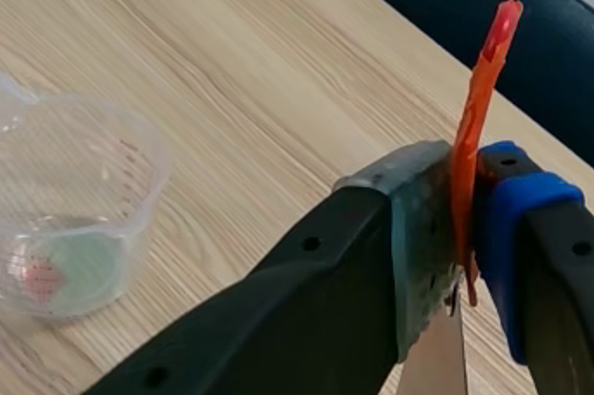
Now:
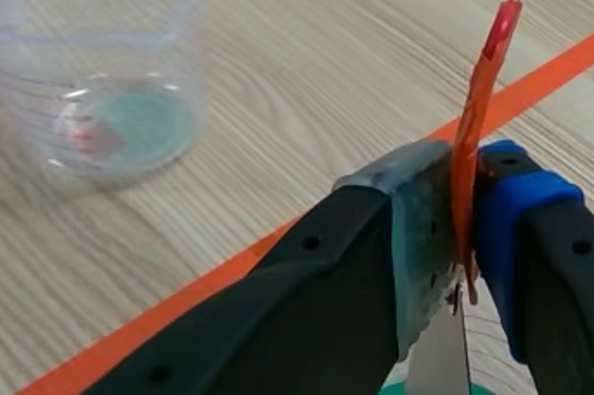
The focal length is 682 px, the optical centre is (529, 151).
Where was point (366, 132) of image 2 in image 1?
hidden
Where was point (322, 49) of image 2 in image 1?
[246, 189]
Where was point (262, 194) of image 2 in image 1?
hidden
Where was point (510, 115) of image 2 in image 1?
hidden
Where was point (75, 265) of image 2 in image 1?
out of view
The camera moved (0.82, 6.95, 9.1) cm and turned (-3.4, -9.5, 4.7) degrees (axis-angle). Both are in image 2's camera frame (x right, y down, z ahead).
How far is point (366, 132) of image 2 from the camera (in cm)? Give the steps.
Same point in image 1: hidden, so can't triangulate
Depth by eye ~ 35.5 cm
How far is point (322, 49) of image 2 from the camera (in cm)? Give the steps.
Same point in image 1: (246, 189)
Lens distortion: small
Corrected for the turn = (246, 189) rotated by (3.4, 9.5, -4.7) degrees = (374, 165)
Disparity in y = 165 - 49 = 116 px
Pixels from centre = 165 - 151 = 14 px
Depth = (focal length * move down - pixels from centre * move ahead) / disparity = (682 * 6.95 - 14 * 9.1) / 116 = (4739.9 - 127.4) / 116 = 4612.5 / 116 = 39.8 cm
